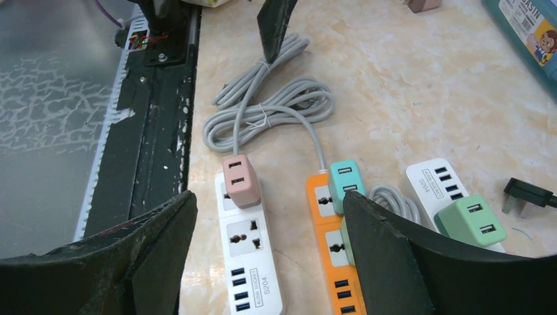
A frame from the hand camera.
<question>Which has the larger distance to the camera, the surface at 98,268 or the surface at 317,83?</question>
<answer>The surface at 317,83</answer>
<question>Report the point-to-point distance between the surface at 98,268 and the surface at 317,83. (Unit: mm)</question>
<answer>337 mm</answer>
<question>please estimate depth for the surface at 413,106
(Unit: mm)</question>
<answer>378 mm</answer>
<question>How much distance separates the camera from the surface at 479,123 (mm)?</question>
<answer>354 mm</answer>
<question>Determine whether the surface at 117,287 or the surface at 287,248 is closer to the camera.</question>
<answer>The surface at 117,287</answer>
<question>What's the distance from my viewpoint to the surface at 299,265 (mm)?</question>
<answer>298 mm</answer>
